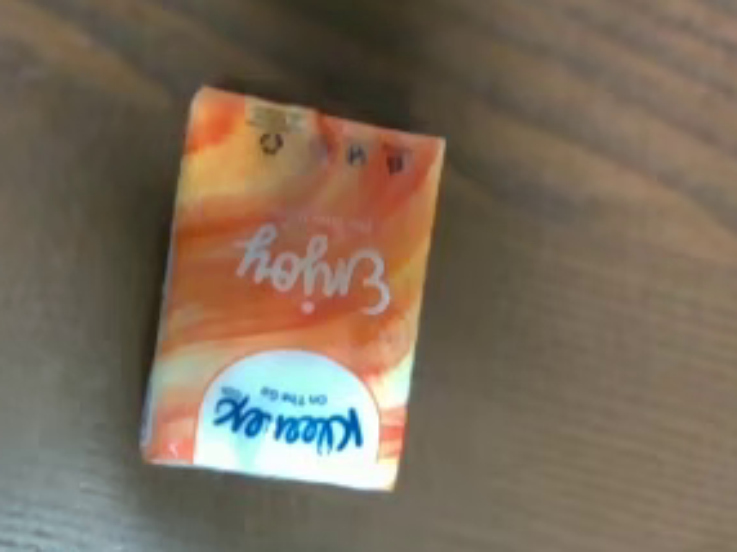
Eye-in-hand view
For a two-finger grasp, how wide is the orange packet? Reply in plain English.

Approximately 51 mm.

